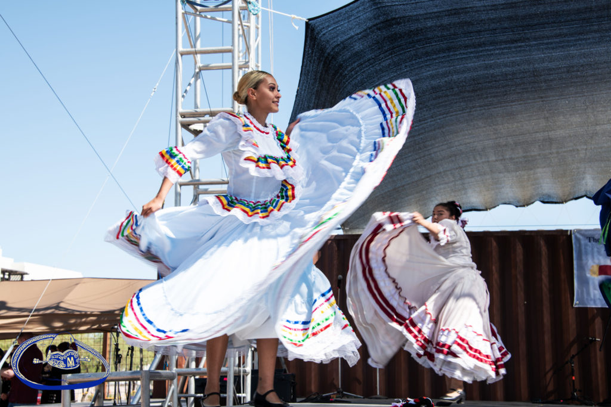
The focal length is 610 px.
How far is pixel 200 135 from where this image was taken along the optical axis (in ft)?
8.29

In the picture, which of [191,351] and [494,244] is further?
[494,244]

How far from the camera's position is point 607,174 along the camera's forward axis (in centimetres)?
528

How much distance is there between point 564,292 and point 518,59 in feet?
8.36

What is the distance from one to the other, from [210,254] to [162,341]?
1.32 feet

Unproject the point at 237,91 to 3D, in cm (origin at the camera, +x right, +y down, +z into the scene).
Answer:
(-32, -52, 283)

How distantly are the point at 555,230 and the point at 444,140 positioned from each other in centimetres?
165

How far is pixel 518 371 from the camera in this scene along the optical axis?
5801 mm

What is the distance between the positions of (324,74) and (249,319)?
10.4 ft

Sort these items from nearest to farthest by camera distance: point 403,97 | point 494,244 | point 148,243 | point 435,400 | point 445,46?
point 148,243 → point 403,97 → point 435,400 → point 445,46 → point 494,244

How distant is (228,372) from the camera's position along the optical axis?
3473 mm

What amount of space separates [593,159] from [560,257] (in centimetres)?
121

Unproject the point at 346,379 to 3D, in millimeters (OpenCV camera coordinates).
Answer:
(414, 1763, 6094)

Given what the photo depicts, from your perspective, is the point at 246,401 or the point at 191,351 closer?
the point at 191,351

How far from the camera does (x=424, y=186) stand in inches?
229

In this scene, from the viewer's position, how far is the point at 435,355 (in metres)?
3.51

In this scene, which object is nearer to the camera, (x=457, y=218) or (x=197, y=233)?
(x=197, y=233)

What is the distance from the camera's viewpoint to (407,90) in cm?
302

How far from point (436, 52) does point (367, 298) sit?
2145mm

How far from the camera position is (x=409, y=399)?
2.76m

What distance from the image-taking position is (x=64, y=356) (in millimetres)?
2139

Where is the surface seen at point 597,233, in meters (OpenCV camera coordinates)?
(2.83, 0.29, 5.92)

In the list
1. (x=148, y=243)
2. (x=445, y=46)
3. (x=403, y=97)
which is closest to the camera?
(x=148, y=243)
